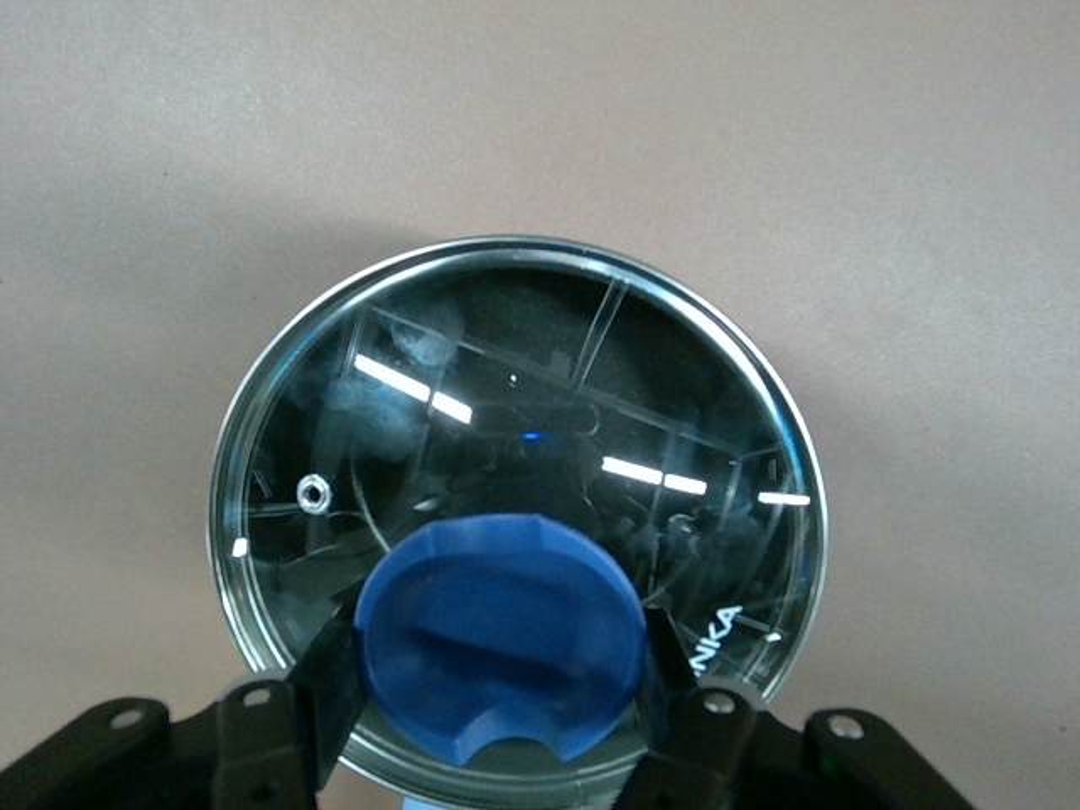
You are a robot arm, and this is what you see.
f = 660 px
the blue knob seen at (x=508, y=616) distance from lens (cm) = 14.0
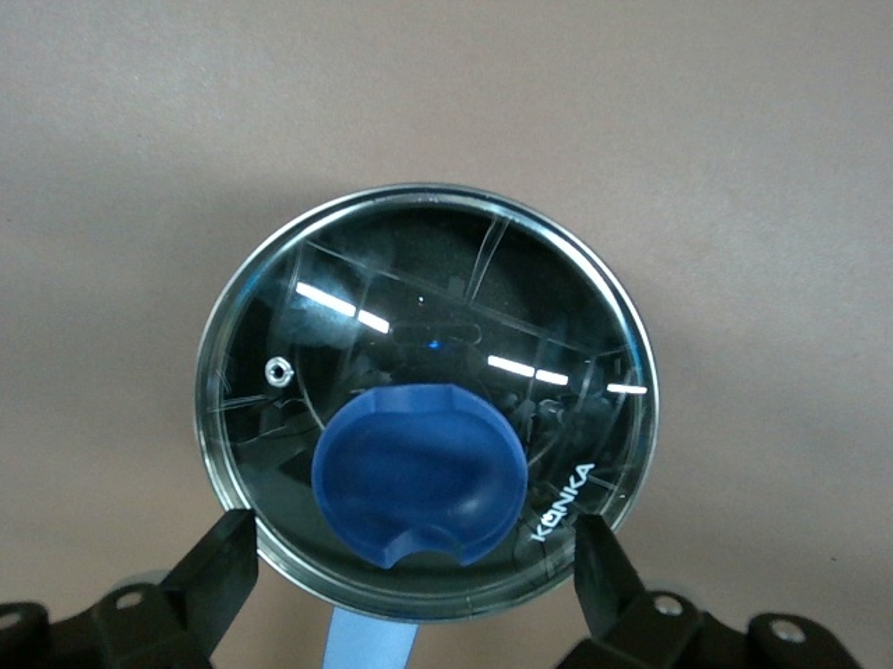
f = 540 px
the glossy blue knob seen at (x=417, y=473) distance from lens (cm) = 16.1
